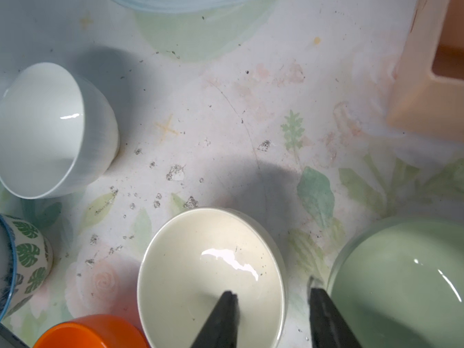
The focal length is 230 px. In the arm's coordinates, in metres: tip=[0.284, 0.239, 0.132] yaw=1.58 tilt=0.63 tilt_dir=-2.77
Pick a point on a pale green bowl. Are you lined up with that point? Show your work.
Pale green bowl: at (434, 292)
Spot straight below the gripper: (300, 242)
Error right in the picture: about 0.105 m
Error up in the picture: about -0.030 m
Picture right, in the arm's axes = (cos(yaw), sin(yaw)) = (cos(1.58), sin(1.58)) = (-0.009, 1.000)
Picture up, in the arm's axes = (-sin(yaw), cos(yaw)) = (-1.000, -0.009)
Move = error right * picture right + error up * picture up = 0.105 * (-0.009, 1.000) + (-0.030) * (-1.000, -0.009) = (0.029, 0.105) m
Goal = tip + move = (0.284, 0.239) + (0.029, 0.105) = (0.313, 0.344) m
Distance to move = sqrt(0.029^2 + 0.105^2) = 0.109 m
Lined up (within 0.02 m)? 0.109 >= 0.02, so no
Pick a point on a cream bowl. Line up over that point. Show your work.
Cream bowl: at (206, 274)
Spot straight below the gripper: (300, 242)
Error right in the picture: about -0.090 m
Error up in the picture: about -0.031 m
Picture right, in the arm's axes = (cos(yaw), sin(yaw)) = (cos(1.58), sin(1.58)) = (-0.009, 1.000)
Picture up, in the arm's axes = (-sin(yaw), cos(yaw)) = (-1.000, -0.009)
Move = error right * picture right + error up * picture up = -0.090 * (-0.009, 1.000) + (-0.031) * (-1.000, -0.009) = (0.032, -0.090) m
Goal = tip + move = (0.284, 0.239) + (0.032, -0.090) = (0.316, 0.149) m
Distance to move = sqrt(0.032^2 + (-0.090)^2) = 0.096 m
Lined up before the move (within 0.02 m)? 0.096 >= 0.02, so no
